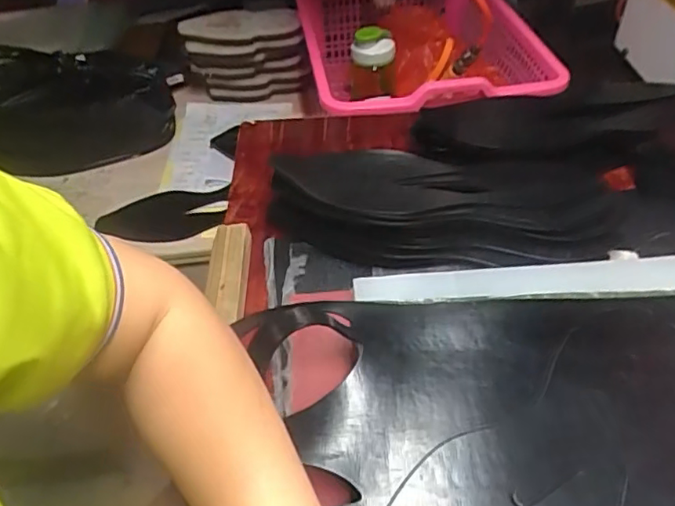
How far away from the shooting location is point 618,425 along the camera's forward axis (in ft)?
1.268

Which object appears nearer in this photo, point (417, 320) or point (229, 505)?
point (229, 505)

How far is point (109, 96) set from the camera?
1.033m

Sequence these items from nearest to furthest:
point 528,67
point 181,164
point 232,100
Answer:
point 528,67 < point 181,164 < point 232,100

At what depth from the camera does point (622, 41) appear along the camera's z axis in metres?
0.876

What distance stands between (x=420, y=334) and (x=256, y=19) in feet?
2.720

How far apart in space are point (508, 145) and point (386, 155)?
13.5 cm

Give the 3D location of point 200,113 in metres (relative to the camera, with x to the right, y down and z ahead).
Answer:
(-0.270, -0.275, 1.141)

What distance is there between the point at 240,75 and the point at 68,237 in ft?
3.016

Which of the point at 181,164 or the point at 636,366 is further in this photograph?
the point at 181,164

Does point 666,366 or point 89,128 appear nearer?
point 666,366

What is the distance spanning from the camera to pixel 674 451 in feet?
1.196

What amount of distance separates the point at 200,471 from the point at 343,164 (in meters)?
0.365

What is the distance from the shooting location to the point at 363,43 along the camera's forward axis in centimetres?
81.3

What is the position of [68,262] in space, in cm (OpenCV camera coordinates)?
(-11.9, 0.4, 25.8)

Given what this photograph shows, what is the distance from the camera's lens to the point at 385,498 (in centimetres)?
35.3

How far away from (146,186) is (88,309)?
2.571ft

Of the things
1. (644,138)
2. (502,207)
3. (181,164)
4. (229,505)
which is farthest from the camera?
(181,164)

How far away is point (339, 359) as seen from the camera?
0.484m

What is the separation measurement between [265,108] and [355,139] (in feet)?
1.458

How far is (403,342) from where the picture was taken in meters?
0.435

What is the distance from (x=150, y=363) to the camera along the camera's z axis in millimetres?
299

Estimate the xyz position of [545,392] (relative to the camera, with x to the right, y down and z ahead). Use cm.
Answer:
(14.5, 9.7, 40.4)
